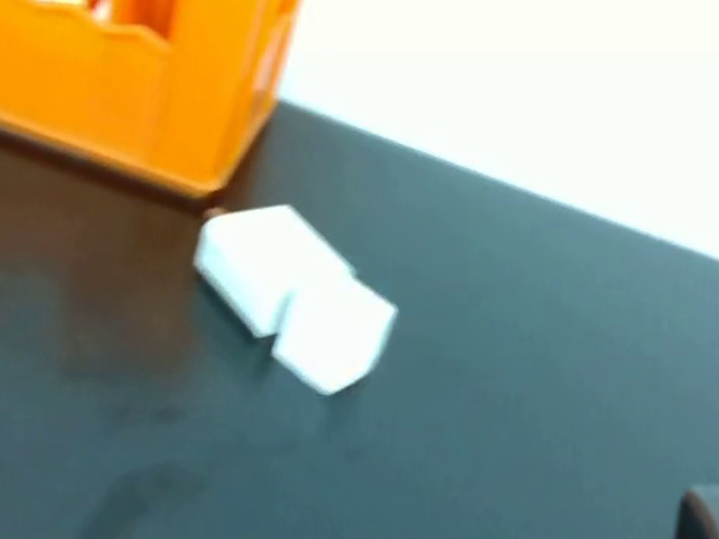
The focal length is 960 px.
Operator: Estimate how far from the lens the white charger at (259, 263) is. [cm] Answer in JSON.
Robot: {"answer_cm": 40.9}
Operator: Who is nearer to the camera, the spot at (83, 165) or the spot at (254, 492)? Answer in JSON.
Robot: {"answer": "spot at (254, 492)"}
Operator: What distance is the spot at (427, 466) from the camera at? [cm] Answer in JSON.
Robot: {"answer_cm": 38.2}
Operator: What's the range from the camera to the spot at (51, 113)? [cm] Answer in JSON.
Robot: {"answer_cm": 47.6}
